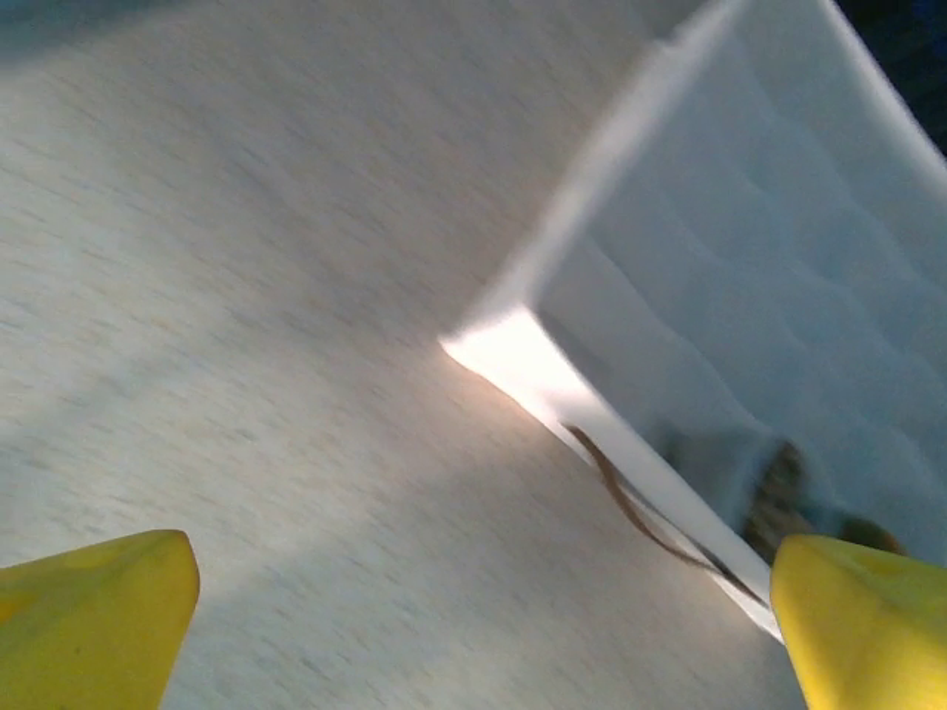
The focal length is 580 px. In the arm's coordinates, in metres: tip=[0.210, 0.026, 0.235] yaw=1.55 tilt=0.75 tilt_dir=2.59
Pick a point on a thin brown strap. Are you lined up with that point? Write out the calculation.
Thin brown strap: pixel (610, 472)
Where the gripper would land if lowered straight down: (292, 482)
Error right in the image ≈ 0.170 m
Error up in the image ≈ 0.005 m
Image right, in the arm's axes = (cos(yaw), sin(yaw)) = (cos(1.55), sin(1.55)) = (0.021, 1.000)
Image up, in the arm's axes = (-sin(yaw), cos(yaw)) = (-1.000, 0.021)
Move = error right × image right + error up × image up = 0.170 × (0.021, 1.000) + 0.005 × (-1.000, 0.021) = (-0.001, 0.170) m
New position = tip + move = (0.210, 0.026) + (-0.001, 0.170) = (0.209, 0.196) m
Distance to move = √((-0.001)² + 0.170²) = 0.170 m
Lined up (within 0.02 m)? 0.170 ≥ 0.02, so no
